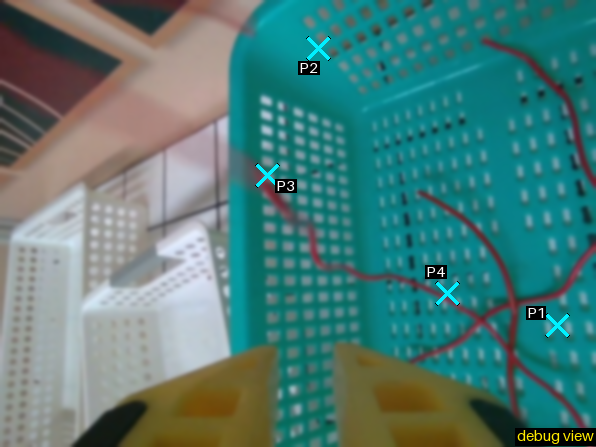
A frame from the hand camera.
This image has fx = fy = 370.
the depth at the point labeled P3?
About 22.9 centimeters.
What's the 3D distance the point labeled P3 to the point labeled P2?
The distance is about 9.2 centimeters.
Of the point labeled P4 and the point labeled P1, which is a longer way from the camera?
Looks like the point labeled P4.
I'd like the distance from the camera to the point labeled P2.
It's about 24.0 centimeters away.
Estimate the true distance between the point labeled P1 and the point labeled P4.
The distance is about 5.9 centimeters.
